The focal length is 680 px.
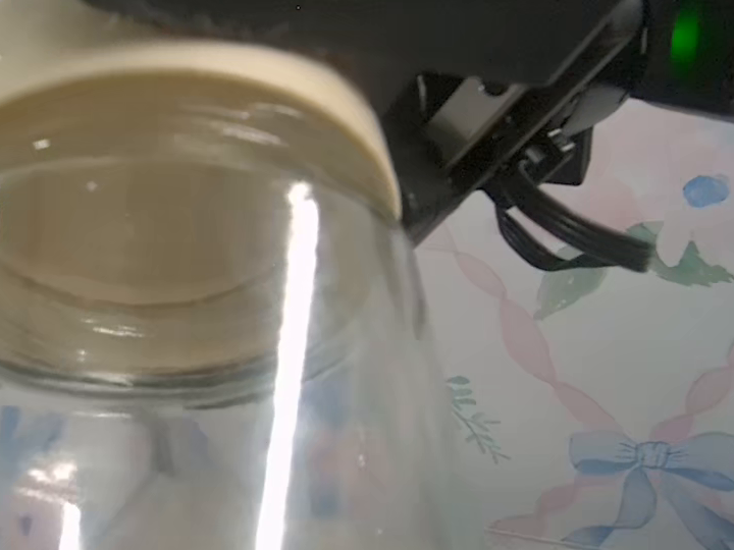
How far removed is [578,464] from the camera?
786 millimetres

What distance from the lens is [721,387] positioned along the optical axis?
72.4 cm

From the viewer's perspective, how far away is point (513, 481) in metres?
0.811

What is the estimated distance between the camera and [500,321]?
2.437ft

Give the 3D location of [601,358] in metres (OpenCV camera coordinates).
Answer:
(0.207, 0.072, 0.735)

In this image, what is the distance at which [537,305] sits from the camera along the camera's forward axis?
728 millimetres

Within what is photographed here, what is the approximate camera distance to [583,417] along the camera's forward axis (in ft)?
2.502

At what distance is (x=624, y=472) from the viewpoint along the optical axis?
0.777 meters

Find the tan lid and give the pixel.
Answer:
(146, 100)

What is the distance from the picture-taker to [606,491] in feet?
2.594
